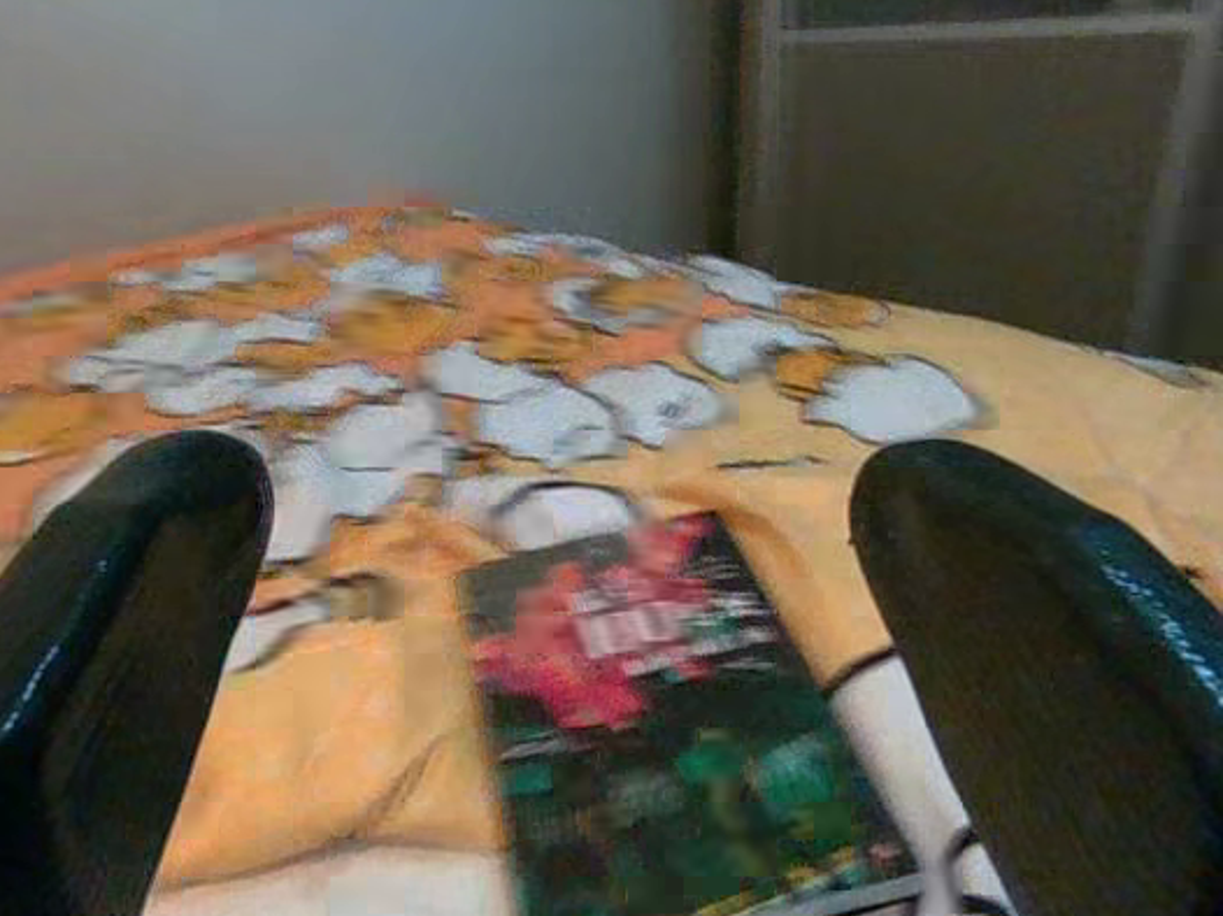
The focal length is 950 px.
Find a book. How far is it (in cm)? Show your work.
Pixel: (663, 731)
Opposite edges: (495, 773), (816, 686)
Size in the image = √((816 − 495)² + (773 − 686)²) = 333 px
True size ≈ 13.6 cm
Depth = focal length × true size ÷ size in the image = 950 × 13.6 ÷ 333 = 38.8 cm
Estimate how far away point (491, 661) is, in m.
0.430
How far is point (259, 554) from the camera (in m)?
0.100
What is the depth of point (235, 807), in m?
0.374
